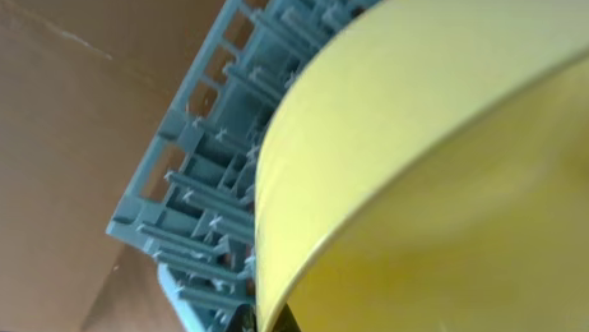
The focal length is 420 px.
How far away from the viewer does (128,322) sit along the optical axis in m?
0.512

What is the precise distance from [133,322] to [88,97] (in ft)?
0.969

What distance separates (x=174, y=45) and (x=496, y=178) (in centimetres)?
50.7

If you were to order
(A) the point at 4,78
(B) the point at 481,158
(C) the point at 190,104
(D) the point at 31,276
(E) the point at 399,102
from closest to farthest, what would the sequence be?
(E) the point at 399,102
(B) the point at 481,158
(C) the point at 190,104
(A) the point at 4,78
(D) the point at 31,276

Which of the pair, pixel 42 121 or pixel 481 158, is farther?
pixel 42 121

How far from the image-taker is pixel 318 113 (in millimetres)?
87

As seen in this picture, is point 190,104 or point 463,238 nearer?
point 463,238

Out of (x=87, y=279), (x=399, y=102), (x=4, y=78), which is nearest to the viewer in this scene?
(x=399, y=102)

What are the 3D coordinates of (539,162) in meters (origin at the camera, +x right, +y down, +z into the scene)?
(0.083, -0.001, 0.145)

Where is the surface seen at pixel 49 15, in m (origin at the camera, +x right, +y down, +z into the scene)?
(-0.293, -0.179, 0.478)

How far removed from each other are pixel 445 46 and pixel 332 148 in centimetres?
2.6

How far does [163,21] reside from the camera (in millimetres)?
547

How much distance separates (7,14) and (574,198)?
1.827 ft

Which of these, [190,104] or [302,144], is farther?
[190,104]

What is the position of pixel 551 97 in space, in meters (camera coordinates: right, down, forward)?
(0.078, -0.021, 0.131)

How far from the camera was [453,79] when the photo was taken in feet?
0.216

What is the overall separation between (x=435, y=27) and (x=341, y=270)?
98 millimetres

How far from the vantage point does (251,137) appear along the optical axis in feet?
1.434

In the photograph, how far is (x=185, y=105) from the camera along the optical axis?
0.404m

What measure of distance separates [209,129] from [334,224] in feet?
1.205

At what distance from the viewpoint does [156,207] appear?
0.413 meters

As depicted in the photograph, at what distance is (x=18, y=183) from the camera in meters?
0.511

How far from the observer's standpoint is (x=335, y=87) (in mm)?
87
